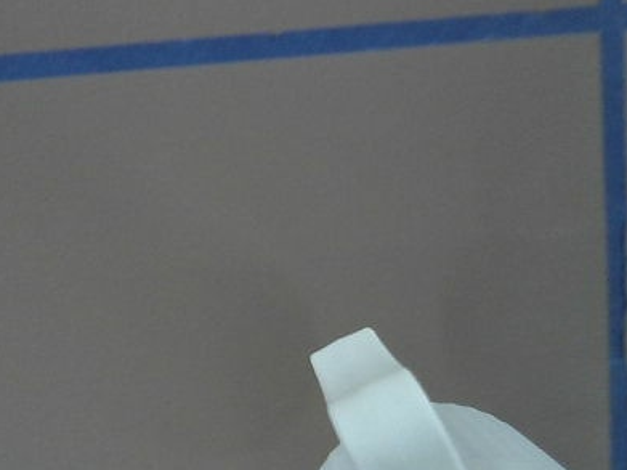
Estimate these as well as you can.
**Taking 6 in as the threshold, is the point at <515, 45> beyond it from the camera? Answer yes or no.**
yes

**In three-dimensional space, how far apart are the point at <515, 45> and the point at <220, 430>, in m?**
about 0.19 m

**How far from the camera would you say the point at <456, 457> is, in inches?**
about 6 in

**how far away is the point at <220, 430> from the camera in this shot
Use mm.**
about 296 mm

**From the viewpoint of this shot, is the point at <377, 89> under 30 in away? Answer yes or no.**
yes

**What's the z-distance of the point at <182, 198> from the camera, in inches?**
about 11 in

